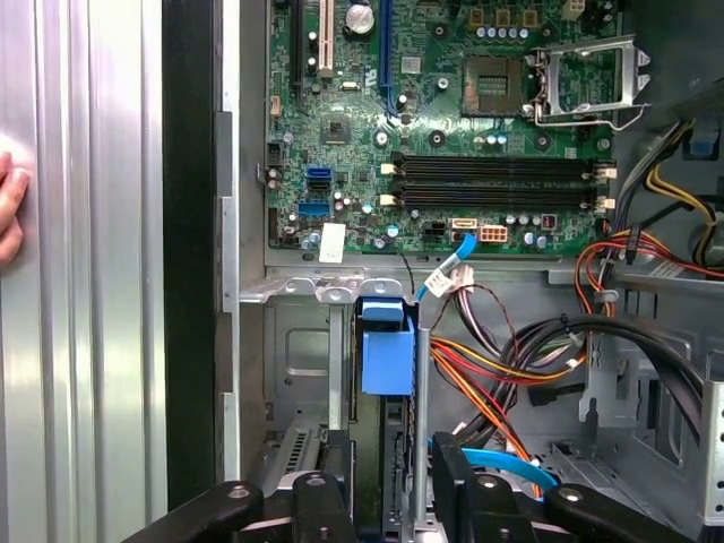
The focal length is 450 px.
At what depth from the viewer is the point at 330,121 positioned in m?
0.311

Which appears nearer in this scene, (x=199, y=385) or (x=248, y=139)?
(x=199, y=385)

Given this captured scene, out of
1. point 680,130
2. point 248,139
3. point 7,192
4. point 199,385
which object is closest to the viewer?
point 199,385

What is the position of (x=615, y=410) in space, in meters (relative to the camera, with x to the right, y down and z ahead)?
(0.161, 0.084, 0.282)

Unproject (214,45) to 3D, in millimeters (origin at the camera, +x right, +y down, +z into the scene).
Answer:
(-54, -84, 161)

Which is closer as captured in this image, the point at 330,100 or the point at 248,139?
the point at 248,139

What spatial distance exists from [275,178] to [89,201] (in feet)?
0.492

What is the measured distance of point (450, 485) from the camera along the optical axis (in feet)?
0.372

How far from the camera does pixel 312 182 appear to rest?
12.13 inches

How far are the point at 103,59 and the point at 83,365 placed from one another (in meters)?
0.233

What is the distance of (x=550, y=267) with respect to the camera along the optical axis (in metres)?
0.325

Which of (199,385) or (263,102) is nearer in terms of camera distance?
(199,385)

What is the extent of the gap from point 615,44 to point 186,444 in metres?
0.341

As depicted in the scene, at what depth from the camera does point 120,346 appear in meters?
0.343

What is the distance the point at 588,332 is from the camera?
0.280 meters

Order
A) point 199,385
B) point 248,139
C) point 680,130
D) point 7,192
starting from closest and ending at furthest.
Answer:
point 199,385 < point 248,139 < point 680,130 < point 7,192

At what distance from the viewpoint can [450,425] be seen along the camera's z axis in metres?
0.340

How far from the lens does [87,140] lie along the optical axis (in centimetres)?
33.4

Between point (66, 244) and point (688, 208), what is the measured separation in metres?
0.464

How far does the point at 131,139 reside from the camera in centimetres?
33.4

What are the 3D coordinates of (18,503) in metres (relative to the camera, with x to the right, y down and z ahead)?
(-0.271, 0.179, 0.350)

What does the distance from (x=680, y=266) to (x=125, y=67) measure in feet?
1.340

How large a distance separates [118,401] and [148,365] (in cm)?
3.8
